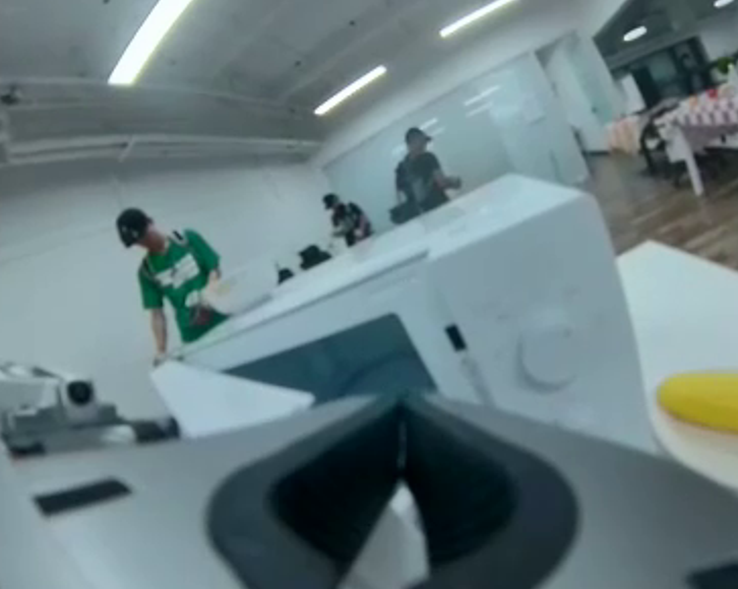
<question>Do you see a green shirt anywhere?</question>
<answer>yes</answer>
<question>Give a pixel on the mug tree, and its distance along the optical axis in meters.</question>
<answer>mug tree not found</answer>
